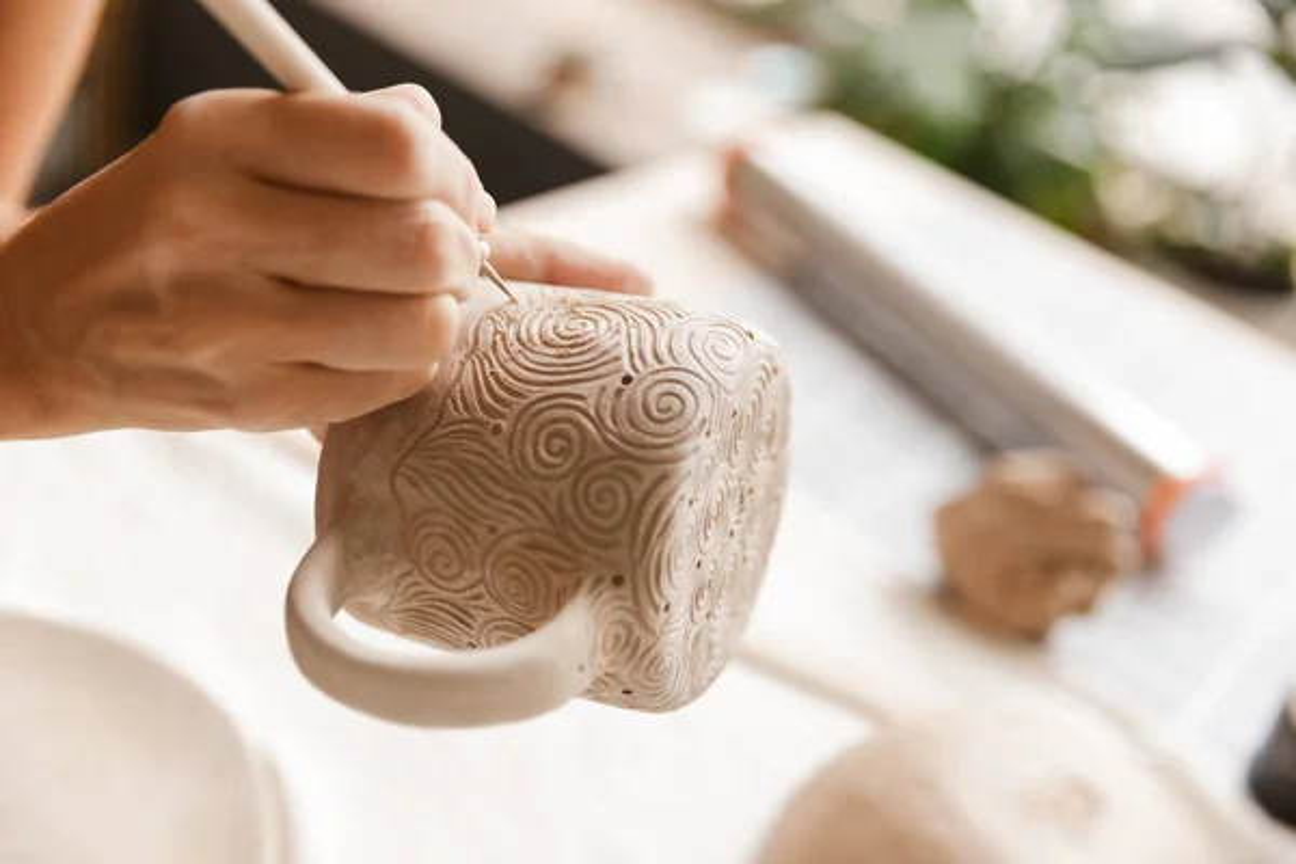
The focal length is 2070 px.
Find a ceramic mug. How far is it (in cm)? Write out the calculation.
Pixel: (549, 515)
Opposite edges: (299, 666), (783, 372)
Apparent size = sqrt((783 - 299)^2 + (666 - 372)^2) = 566 px
True size ≈ 11.4 cm
Depth = focal length * true size / apparent size = 2070 * 11.4 / 566 = 41.7 cm
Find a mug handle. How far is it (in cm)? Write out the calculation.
Pixel: (435, 672)
Opposite edges: (288, 633), (588, 687)
Apparent size = sqrt((588 - 288)^2 + (687 - 633)^2) = 305 px
True size ≈ 5.6 cm
Depth = focal length * true size / apparent size = 2070 * 5.6 / 305 = 38.0 cm
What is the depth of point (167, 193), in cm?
37.5
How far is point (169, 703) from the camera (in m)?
0.560
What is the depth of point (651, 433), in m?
0.413
